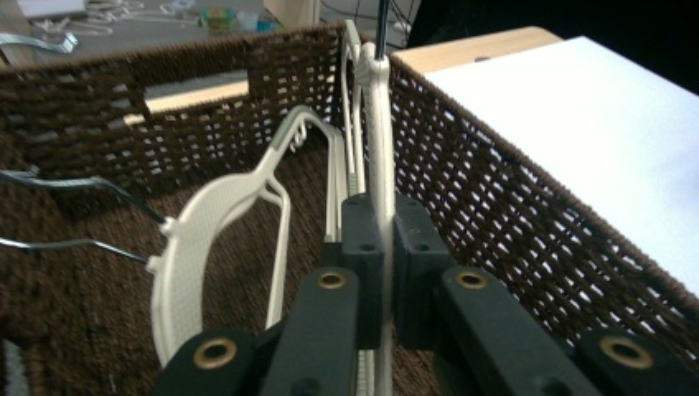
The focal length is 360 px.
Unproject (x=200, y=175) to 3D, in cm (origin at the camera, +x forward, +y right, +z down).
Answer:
(31.2, -13.1, -2.0)

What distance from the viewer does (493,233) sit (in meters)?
0.244

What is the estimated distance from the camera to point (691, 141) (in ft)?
1.608

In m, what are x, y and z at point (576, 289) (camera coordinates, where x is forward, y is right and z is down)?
(0.203, 0.129, 0.052)

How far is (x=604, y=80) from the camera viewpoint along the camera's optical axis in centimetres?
57.9

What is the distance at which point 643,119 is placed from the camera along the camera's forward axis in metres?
0.513

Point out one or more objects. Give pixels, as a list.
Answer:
- cream hanger (379,157)

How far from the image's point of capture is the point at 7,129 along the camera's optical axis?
0.696 ft

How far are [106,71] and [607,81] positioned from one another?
26.76 inches

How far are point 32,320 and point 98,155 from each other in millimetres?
138

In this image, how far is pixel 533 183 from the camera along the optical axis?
0.205 m

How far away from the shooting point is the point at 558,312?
21.9 cm

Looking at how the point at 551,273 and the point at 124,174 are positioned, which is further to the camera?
the point at 124,174

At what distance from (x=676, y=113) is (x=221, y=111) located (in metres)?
0.650

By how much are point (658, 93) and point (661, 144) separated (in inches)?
6.23

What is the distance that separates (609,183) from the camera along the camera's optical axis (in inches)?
15.91

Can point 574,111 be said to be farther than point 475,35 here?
No

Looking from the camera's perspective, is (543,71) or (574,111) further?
(543,71)
